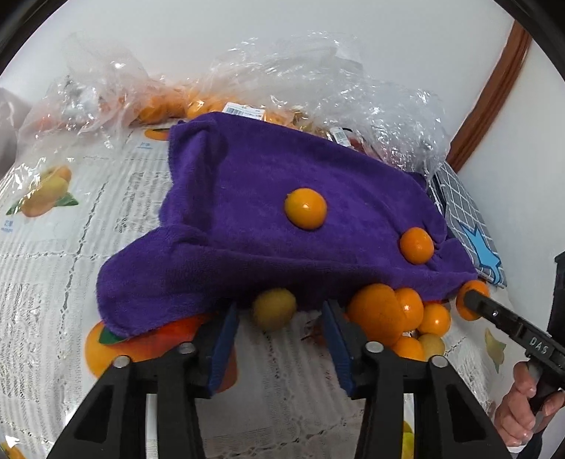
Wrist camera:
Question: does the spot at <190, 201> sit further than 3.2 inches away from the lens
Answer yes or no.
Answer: yes

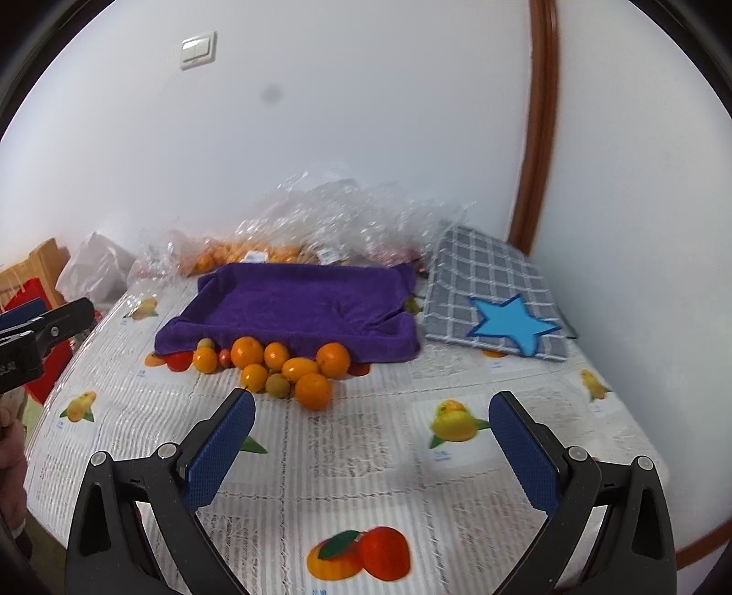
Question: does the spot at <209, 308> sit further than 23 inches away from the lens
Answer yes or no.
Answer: no

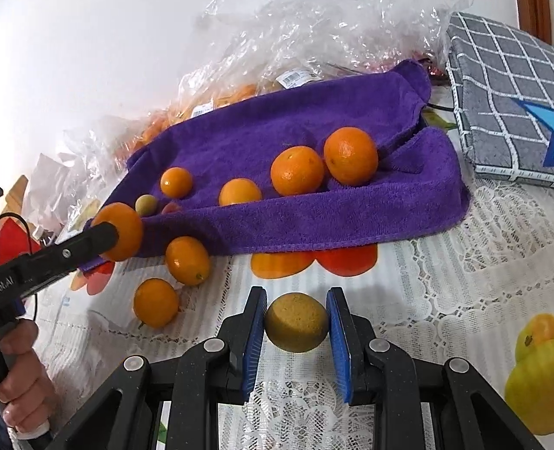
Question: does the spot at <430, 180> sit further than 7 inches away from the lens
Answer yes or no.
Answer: no

